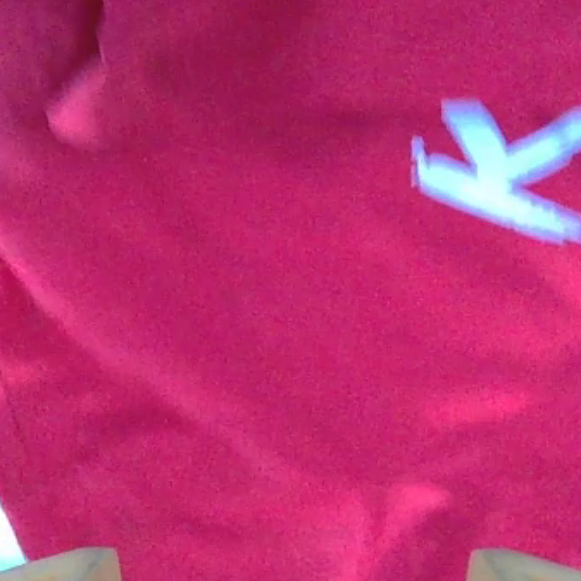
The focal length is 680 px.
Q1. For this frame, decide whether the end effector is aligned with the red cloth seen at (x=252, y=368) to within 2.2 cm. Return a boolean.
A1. False

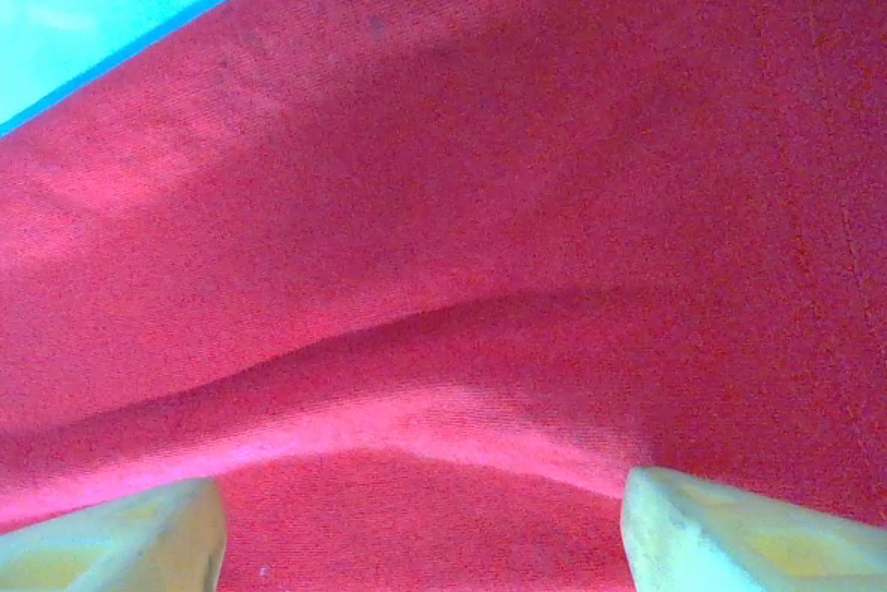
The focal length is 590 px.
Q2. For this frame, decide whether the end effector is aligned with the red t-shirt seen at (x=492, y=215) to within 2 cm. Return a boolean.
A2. False

